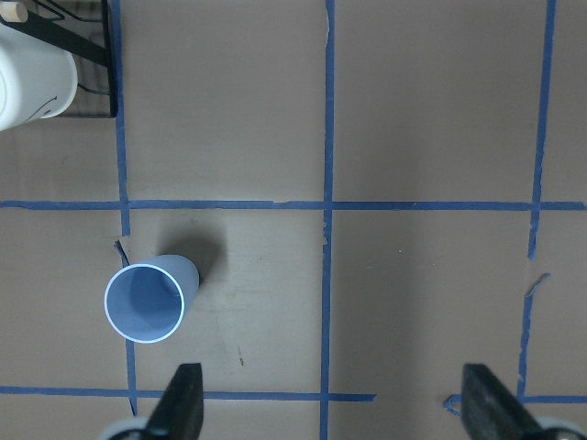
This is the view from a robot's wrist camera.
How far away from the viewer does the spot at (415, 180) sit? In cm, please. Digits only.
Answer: 49.1
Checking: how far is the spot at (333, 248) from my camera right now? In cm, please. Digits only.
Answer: 50.3
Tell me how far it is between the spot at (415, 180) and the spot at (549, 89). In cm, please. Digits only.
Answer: 17.7
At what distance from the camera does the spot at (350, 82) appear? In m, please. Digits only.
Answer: 0.479
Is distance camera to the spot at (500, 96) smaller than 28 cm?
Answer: no
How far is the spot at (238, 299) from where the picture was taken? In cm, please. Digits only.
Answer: 51.5
